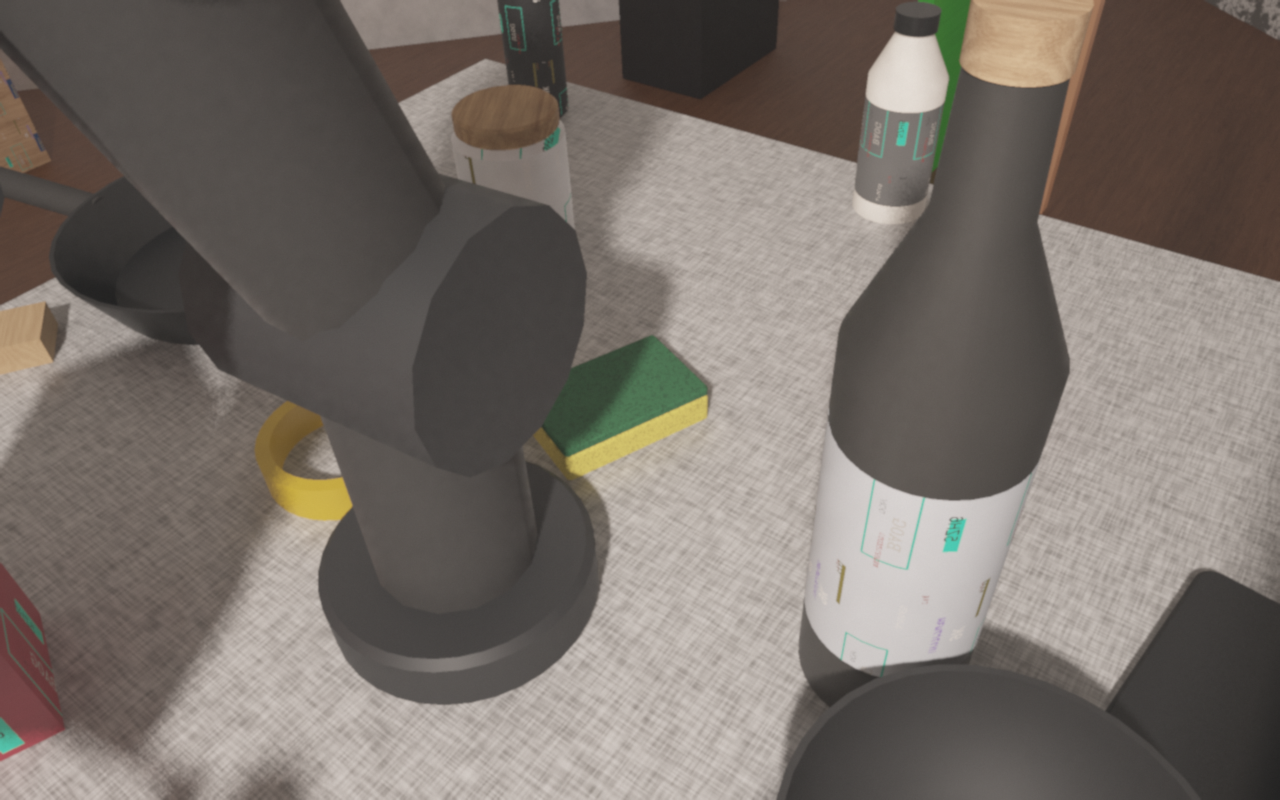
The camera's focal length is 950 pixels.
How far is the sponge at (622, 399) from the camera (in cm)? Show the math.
Real size ≈ 9.9 cm
Edge pixels: (537, 439), (689, 369)
Size in the image = sqrt((689 - 537)^2 + (439 - 369)^2) = 167 px
Depth = focal length * real size / size in the image = 950 * 9.9 / 167 = 56.3 cm
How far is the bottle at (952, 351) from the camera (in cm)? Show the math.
Real size ≈ 7.3 cm
Edge pixels: (838, 337), (1069, 367)
Size in the image = sqrt((1069 - 838)^2 + (367 - 337)^2) = 233 px
Depth = focal length * real size / size in the image = 950 * 7.3 / 233 = 29.8 cm
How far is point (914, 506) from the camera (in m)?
0.325
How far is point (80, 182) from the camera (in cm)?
267.4
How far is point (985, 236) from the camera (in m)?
0.277
